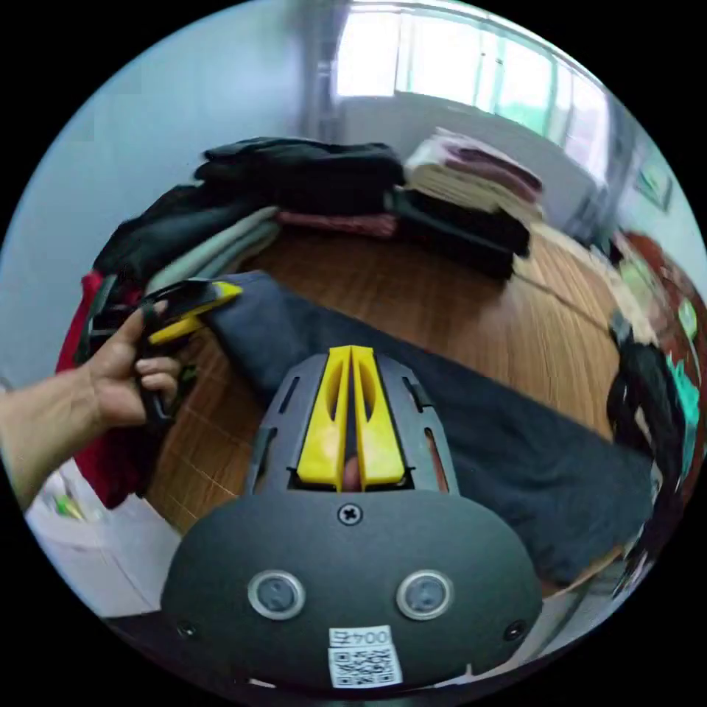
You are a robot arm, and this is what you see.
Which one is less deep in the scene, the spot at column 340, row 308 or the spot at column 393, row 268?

the spot at column 340, row 308

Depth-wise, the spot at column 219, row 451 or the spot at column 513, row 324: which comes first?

the spot at column 219, row 451

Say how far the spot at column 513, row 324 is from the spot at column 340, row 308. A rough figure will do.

0.37 m

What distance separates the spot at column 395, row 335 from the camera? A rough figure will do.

0.34 m

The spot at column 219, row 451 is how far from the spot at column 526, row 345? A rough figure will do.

0.58 m

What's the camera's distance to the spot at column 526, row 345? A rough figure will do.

0.34 m

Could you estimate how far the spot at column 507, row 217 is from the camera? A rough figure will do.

0.30 m

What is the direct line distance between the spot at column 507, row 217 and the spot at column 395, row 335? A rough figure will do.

0.36 m

